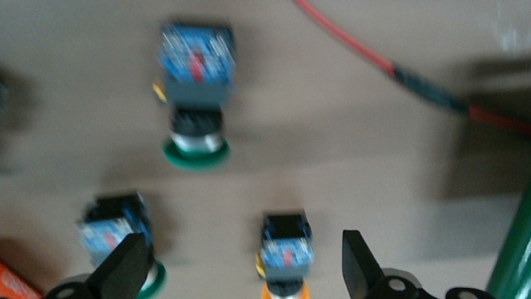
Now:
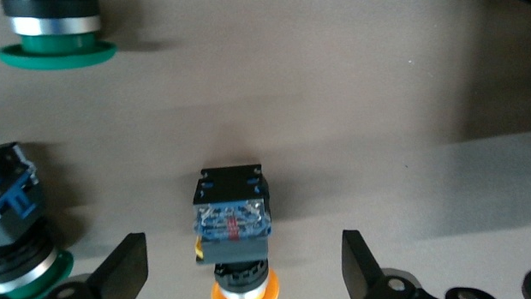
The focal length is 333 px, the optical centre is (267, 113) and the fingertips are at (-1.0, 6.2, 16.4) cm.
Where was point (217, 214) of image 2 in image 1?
[278, 246]
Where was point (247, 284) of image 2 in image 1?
[288, 291]
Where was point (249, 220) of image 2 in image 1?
[299, 252]
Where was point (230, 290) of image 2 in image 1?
[276, 293]
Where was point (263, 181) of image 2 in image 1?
[308, 226]
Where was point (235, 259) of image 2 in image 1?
[286, 277]
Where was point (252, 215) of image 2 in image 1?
[301, 249]
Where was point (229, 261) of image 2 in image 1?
[282, 278]
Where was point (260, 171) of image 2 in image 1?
[306, 218]
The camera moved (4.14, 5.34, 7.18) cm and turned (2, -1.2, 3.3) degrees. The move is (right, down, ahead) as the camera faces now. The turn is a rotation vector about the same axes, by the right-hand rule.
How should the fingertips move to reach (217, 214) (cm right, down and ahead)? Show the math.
Match in image 1: (278, 246)
Lens distortion: small
With the camera's turn undone = (278, 246) rotated by (-2, 1.2, -3.3) degrees = (293, 259)
Disparity in x = 293 − 217 = 76 px
Pixels from centre = 293 − 267 = 26 px
Depth = (focal length × move right − pixels from centre × move ahead) / disparity = (333 × 4.14 − 26 × 7.18) / 76 = (1378.62 − 186.68) / 76 = 1191.94 / 76 = 15.7 cm
Right of the camera = (x − centre x) × depth / focal length = (217 − 267) × 15.7 / 333 = -2.4 cm
Down from the camera = (y − centre y) × depth / focal length = (214 − 113) × 15.7 / 333 = 4.8 cm
From the fingertips = (right, down, depth) − fingertips = (-2.4, 4.8, 15.7) − (-1.0, 6.2, 16.4) = (-1.4, -1.4, -0.7) cm
Between the fingers? maybe
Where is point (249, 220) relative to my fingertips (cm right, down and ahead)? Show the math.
Match in image 1: (299, 252)
Lens distortion: small
With the camera's turn undone = (299, 252) rotated by (-2, 1.2, -3.3) degrees = (315, 264)
Disparity in x = 315 − 249 = 66 px
Pixels from centre = 315 − 267 = 48 px
Depth = (focal length × move right − pixels from centre × move ahead) / disparity = (333 × 4.14 − 48 × 7.18) / 66 = (1378.62 − 344.64) / 66 = 1033.98 / 66 = 15.7 cm
Right of the camera = (x − centre x) × depth / focal length = (249 − 267) × 15.7 / 333 = -0.8 cm
Down from the camera = (y − centre y) × depth / focal length = (220 − 113) × 15.7 / 333 = 5.0 cm
From the fingertips = (right, down, depth) − fingertips = (-0.8, 5.0, 15.7) − (-1.0, 6.2, 16.4) = (0.2, -1.2, -0.7) cm
Between the fingers? maybe
